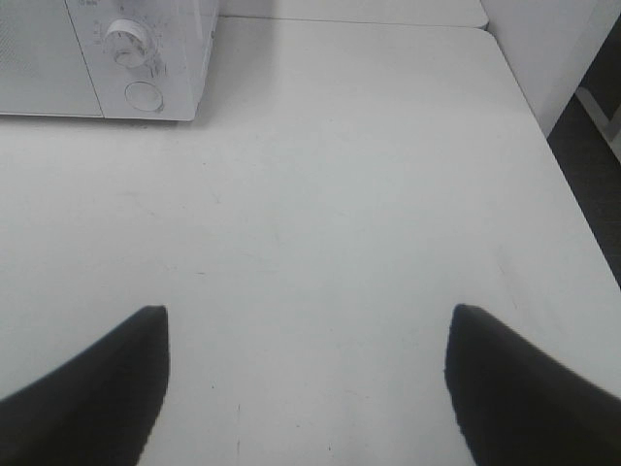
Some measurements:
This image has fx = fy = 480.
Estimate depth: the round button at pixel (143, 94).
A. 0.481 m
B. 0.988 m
A
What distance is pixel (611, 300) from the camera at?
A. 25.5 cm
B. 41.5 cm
B
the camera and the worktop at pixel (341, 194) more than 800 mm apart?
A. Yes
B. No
B
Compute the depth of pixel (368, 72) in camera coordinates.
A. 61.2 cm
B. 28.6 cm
A
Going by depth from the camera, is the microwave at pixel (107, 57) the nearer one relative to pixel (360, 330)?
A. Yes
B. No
B
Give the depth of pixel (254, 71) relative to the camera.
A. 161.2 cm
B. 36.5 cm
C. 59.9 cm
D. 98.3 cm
C
